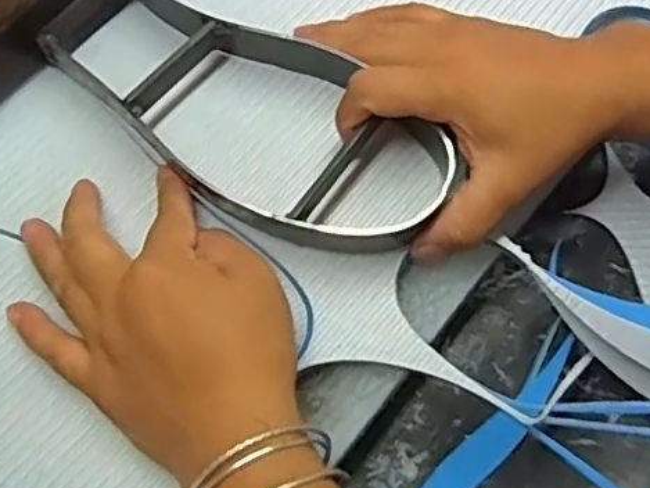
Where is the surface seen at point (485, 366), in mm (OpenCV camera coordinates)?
(81, 61, 409)

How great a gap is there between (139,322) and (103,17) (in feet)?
0.609

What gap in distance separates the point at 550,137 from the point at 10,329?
269 millimetres

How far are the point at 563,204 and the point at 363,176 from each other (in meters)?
0.118

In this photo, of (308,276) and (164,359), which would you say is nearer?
(164,359)

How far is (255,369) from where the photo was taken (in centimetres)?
31.7

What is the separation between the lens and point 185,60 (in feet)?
1.290

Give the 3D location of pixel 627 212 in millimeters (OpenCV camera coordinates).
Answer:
(164, -18, 432)

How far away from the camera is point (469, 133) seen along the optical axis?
36.1 cm

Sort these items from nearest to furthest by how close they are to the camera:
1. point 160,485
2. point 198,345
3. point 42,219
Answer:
point 198,345 → point 160,485 → point 42,219

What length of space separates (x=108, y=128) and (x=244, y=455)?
0.654ft

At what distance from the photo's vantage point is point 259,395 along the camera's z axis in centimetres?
31.2

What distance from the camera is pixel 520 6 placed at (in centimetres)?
43.2

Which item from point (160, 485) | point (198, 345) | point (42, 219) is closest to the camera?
point (198, 345)

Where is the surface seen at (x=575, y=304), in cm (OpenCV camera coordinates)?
(11.7, 2.7, 37.6)

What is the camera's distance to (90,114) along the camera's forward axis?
1.354 ft

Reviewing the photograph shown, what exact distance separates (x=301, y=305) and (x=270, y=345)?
54 mm

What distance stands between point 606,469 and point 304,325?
158 mm

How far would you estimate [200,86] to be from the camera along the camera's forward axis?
0.418 metres

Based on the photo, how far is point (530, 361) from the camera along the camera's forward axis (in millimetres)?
409

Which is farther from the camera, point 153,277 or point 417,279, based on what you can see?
point 417,279

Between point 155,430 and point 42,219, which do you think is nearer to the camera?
point 155,430

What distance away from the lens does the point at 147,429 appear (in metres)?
0.336
